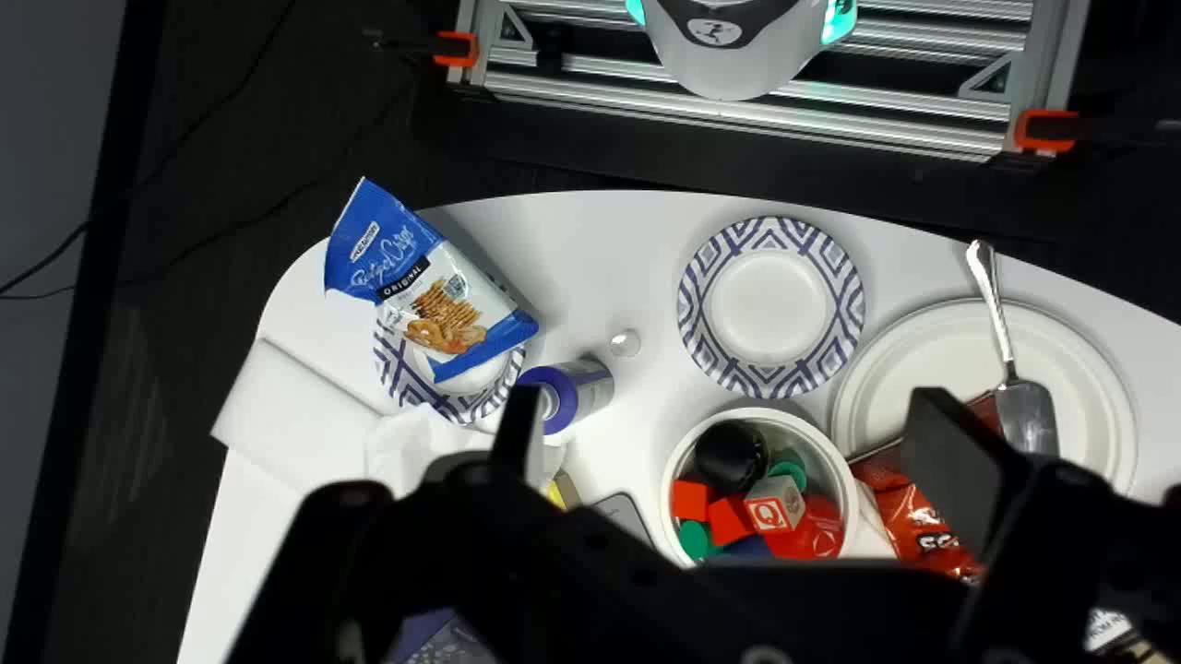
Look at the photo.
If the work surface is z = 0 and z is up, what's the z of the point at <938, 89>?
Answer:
Relative to the work surface, the height of the point at <938, 89> is 3.2 cm.
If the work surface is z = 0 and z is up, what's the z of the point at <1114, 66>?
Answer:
Measured up from the work surface, the point at <1114, 66> is at 3.9 cm.
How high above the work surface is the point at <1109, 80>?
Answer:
Relative to the work surface, the height of the point at <1109, 80> is 3.9 cm.
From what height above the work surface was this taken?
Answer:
The lens's height over the work surface is 60.8 cm.
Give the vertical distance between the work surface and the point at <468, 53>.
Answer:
Relative to the work surface, the height of the point at <468, 53> is 4.0 cm.
